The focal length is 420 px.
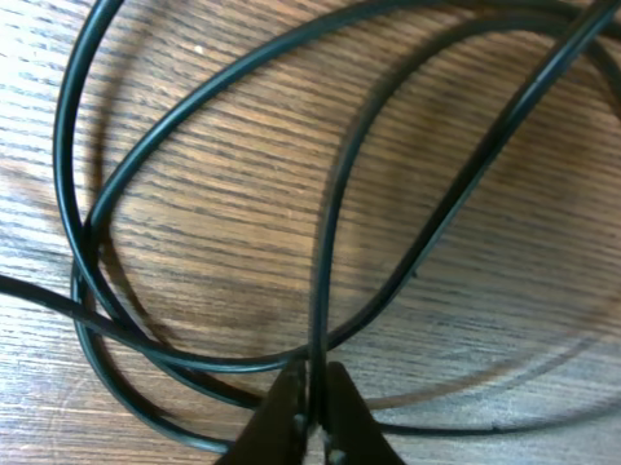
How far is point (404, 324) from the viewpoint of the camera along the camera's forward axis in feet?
0.393

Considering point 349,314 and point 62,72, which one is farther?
point 349,314

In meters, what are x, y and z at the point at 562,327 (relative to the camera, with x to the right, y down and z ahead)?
(0.080, 0.030, 0.130)

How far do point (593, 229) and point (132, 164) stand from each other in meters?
0.125

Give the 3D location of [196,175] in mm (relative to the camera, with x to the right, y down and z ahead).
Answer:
(-26, -13, 96)

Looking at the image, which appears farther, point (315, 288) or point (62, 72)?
point (315, 288)

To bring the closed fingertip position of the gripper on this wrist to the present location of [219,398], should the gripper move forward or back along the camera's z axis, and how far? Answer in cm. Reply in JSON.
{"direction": "forward", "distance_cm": 2.1}

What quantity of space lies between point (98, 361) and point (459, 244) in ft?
0.325

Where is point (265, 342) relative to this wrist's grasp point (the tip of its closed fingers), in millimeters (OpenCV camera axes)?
(-13, -4, 19)

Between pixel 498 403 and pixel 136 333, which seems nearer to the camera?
pixel 136 333

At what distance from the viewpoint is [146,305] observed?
10.5 centimetres

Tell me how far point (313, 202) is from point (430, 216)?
3.1cm

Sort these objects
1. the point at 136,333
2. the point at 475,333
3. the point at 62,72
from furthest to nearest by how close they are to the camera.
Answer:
1. the point at 475,333
2. the point at 136,333
3. the point at 62,72

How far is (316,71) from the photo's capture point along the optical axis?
3.66 inches

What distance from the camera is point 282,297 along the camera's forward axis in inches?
4.35

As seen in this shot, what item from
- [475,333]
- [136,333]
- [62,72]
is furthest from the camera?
[475,333]

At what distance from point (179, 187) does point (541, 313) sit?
0.111 m

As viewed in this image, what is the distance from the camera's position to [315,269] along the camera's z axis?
10.9cm

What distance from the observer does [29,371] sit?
0.106m

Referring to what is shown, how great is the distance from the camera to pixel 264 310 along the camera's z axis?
111mm

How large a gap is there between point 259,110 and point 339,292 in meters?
0.051

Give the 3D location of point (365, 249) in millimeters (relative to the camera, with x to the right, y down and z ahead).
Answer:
(14, 5, 110)

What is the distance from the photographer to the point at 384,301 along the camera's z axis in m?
0.116

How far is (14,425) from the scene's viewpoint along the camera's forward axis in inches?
4.35

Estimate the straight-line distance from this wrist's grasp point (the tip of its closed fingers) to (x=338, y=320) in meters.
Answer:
0.024

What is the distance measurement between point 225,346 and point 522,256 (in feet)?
0.285

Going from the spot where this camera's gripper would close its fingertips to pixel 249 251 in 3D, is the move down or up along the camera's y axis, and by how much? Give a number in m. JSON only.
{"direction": "up", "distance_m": 0.029}
